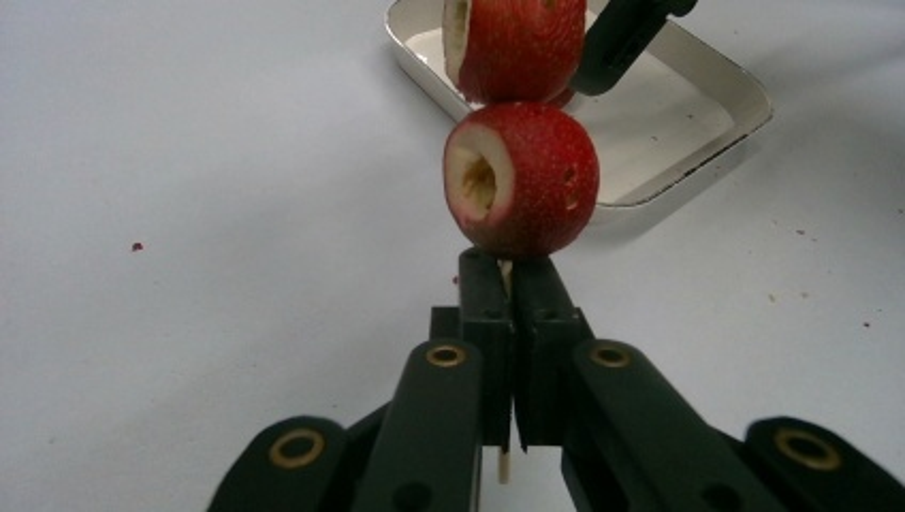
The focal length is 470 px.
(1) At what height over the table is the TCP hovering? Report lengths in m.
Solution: 0.037 m.
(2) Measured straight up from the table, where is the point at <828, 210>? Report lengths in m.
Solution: 0.000 m.
